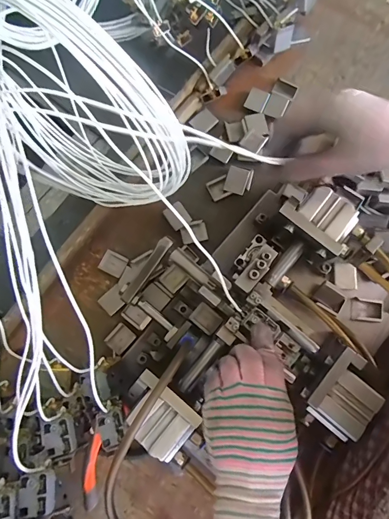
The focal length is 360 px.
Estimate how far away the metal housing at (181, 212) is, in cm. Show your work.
Edges: (174, 202), (189, 224)
Real size ≈ 3.3 cm
Size in the image = √((189 − 174)² + (224 − 202)²) = 27 px
Depth = focal length × real size ÷ size in the image = 360 × 3.3 ÷ 27 = 44.0 cm
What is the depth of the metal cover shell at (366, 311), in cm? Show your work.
Edges: (350, 310), (383, 310)
Real size ≈ 3.9 cm
Size in the image = 383 − 350 = 33 px
Depth = focal length × real size ÷ size in the image = 360 × 3.9 ÷ 33 = 42.5 cm
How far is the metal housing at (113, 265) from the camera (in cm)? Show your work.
Edges: (102, 258), (124, 269)
Real size ≈ 3.1 cm
Size in the image = √((124 − 102)² + (269 − 258)²) = 25 px
Depth = focal length × real size ÷ size in the image = 360 × 3.1 ÷ 25 = 44.6 cm
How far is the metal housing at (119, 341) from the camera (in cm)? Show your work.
Edges: (129, 328), (110, 349)
Real size ≈ 3.3 cm
Size in the image = √((129 − 110)² + (349 − 328)²) = 28 px
Depth = focal length × real size ÷ size in the image = 360 × 3.3 ÷ 28 = 42.4 cm
